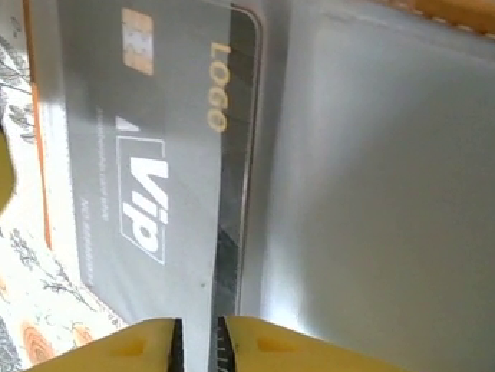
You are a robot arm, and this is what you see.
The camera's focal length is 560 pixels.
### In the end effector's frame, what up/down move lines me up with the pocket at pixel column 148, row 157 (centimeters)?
up by 2.2 cm

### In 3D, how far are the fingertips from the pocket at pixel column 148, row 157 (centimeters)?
3.5 cm

